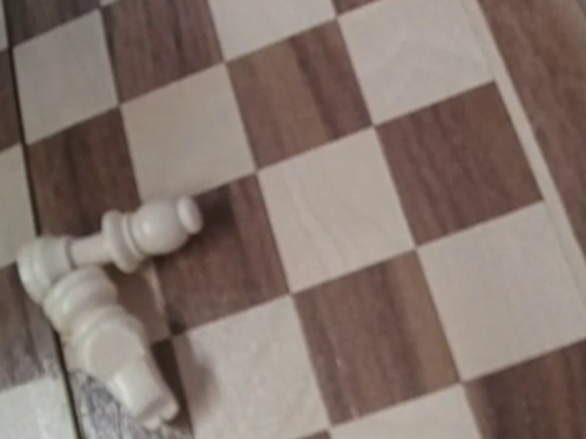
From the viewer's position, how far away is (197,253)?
0.662 ft

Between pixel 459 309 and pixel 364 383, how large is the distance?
2.6cm

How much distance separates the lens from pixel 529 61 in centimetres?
18.9

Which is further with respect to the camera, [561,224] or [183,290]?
[183,290]

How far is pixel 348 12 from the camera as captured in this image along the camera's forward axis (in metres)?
0.206

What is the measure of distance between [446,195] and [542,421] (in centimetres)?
5.3

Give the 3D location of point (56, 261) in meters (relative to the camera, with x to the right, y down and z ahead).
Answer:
(-0.055, 0.010, 0.199)

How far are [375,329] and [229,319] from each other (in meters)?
0.034

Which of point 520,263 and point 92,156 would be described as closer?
point 520,263

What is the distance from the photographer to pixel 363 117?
0.198m

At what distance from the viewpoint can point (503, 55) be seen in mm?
191

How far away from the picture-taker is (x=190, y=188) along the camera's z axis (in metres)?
0.206

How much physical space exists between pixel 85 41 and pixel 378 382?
0.119 m

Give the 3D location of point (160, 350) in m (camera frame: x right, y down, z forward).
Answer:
(-0.031, 0.030, 0.198)

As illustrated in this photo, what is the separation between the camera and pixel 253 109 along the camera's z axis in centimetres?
20.7

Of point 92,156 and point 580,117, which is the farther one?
point 92,156

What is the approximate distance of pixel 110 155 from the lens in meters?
0.215

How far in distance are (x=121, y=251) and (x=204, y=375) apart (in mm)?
34

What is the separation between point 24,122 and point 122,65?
0.031m

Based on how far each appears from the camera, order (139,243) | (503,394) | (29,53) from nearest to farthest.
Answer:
(503,394) → (139,243) → (29,53)

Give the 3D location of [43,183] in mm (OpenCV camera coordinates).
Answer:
(-64, -9, 219)

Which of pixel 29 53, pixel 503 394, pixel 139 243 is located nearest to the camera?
pixel 503 394

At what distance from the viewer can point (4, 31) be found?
0.237 meters
